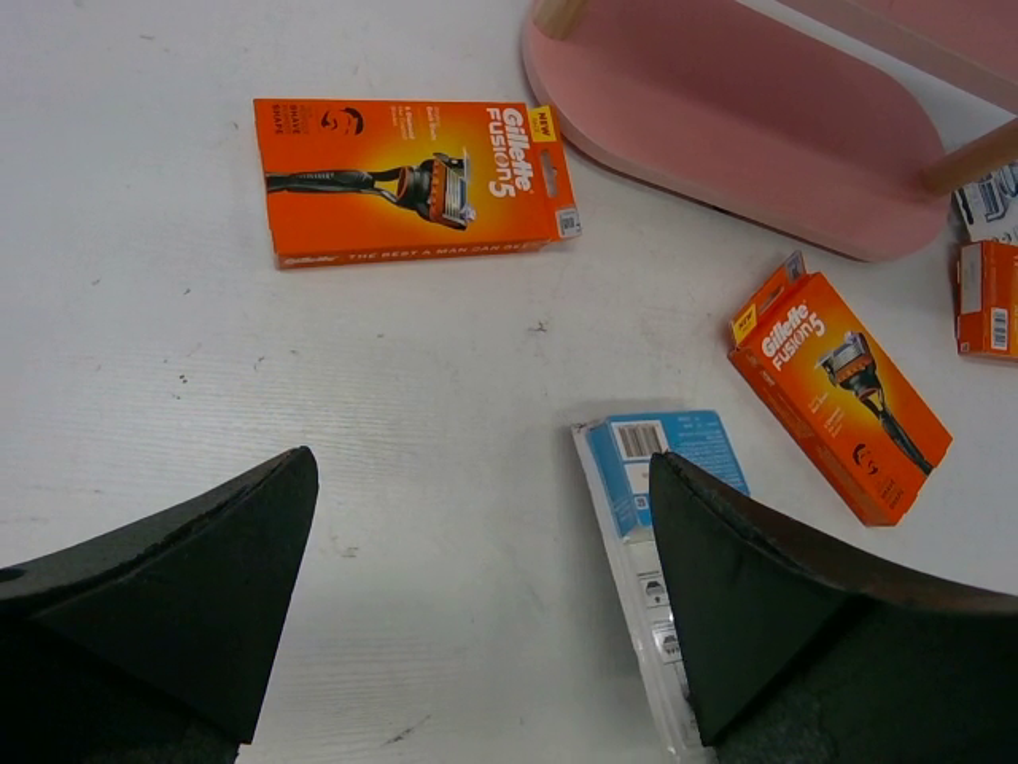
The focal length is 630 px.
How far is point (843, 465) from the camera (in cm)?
45.2
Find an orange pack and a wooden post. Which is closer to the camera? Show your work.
Orange pack: pixel (373, 182), depth ≈ 38.0 cm
Wooden post: pixel (994, 150), depth ≈ 47.9 cm
Depths: 38.0 < 47.9
Answer: orange pack
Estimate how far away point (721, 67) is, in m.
0.480
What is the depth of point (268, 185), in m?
0.359
